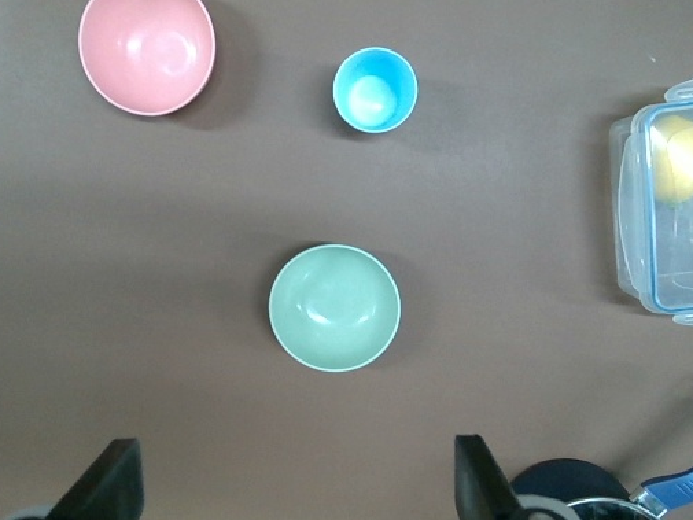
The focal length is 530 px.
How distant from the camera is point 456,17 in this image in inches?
21.35

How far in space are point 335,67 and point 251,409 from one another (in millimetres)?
394

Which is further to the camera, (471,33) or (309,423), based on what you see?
(309,423)

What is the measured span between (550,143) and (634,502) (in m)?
0.384

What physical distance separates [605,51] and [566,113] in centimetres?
7.2

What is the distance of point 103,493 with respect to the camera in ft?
0.407

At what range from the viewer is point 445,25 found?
54.4 centimetres

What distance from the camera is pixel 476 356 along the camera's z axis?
0.602 m

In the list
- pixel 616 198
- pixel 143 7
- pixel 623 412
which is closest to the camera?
pixel 143 7

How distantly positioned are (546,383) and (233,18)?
1.722 ft

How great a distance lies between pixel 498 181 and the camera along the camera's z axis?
1.868 feet

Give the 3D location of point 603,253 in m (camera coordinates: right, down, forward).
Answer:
(0.278, -0.008, 0.578)

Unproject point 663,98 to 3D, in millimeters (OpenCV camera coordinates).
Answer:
(329, -168, 551)

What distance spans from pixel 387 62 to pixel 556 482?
476 mm

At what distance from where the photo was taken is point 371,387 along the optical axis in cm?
61.1

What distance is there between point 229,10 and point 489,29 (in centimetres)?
27.0

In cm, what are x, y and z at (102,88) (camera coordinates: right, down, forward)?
(-24.8, -17.4, 52.6)

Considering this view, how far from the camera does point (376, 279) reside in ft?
1.904

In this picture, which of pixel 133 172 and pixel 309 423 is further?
pixel 309 423

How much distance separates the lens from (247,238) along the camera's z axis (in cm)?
58.6

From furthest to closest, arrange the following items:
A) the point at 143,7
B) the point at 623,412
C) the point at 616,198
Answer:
the point at 623,412 > the point at 616,198 > the point at 143,7

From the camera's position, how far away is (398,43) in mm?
548

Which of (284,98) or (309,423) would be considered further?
(309,423)
